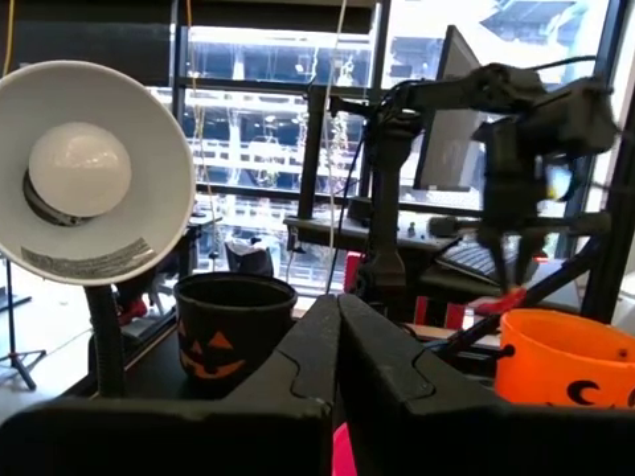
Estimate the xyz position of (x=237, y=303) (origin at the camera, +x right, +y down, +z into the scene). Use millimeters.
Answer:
(-131, 106, 687)

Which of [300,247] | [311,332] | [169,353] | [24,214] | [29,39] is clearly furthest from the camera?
[29,39]

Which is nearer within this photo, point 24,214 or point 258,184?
point 24,214

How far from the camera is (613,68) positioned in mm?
2935

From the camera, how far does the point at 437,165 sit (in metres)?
1.100

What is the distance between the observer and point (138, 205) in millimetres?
290

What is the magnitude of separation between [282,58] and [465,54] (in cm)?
236.4

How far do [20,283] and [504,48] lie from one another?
3.897m

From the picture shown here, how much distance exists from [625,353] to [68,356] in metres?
2.504

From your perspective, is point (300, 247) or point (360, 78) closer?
point (300, 247)

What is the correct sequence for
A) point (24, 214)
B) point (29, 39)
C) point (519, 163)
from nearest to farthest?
1. point (24, 214)
2. point (519, 163)
3. point (29, 39)

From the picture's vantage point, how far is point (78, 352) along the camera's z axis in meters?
2.330

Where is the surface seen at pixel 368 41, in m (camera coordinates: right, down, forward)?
(0.362, -1.421, 3.144)

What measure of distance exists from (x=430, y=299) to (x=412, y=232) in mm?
189

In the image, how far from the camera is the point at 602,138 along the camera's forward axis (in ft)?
1.469

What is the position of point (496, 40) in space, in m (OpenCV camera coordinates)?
(1.237, -1.373, 3.082)

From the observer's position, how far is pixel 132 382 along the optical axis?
564 millimetres

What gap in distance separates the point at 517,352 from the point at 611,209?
30.3 cm

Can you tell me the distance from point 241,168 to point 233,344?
9.620 ft

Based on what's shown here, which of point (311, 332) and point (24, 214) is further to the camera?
point (24, 214)

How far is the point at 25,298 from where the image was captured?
2.863 metres

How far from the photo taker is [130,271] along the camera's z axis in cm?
26.3

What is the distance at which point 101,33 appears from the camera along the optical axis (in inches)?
121.18
